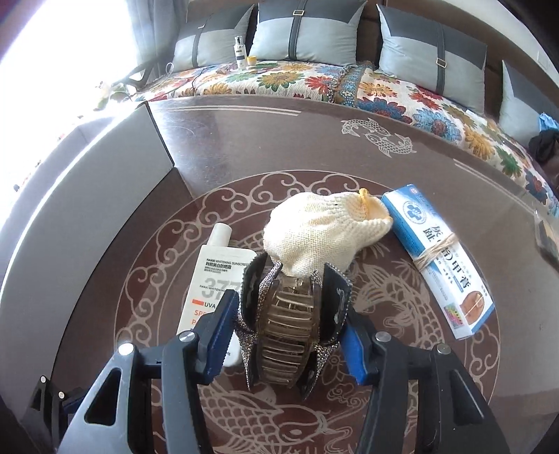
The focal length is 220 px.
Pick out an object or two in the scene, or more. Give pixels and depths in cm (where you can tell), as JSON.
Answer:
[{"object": "small bottle", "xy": [239, 52]}, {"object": "cream knitted pouch", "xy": [321, 230], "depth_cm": 12.9}]

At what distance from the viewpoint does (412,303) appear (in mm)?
142

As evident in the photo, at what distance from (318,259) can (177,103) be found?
514 mm

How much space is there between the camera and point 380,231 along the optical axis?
0.500 feet

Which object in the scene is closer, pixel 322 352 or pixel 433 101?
pixel 322 352

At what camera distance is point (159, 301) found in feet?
0.508

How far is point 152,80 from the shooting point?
0.952 m

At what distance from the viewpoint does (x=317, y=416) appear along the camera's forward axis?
0.348 ft

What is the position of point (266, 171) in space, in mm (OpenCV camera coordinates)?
(-18, -74, 225)

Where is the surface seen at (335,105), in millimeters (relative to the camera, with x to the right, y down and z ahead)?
(91, -230, 311)

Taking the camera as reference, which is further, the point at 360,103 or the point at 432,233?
the point at 360,103

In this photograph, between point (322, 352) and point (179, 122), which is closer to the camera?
point (322, 352)

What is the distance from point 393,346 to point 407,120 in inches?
24.99

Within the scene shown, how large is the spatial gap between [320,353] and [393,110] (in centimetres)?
64.4

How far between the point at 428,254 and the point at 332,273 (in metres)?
0.101

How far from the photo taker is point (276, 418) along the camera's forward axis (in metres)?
0.107

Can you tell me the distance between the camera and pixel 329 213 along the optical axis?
136 millimetres

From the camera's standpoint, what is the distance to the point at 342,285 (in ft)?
0.279
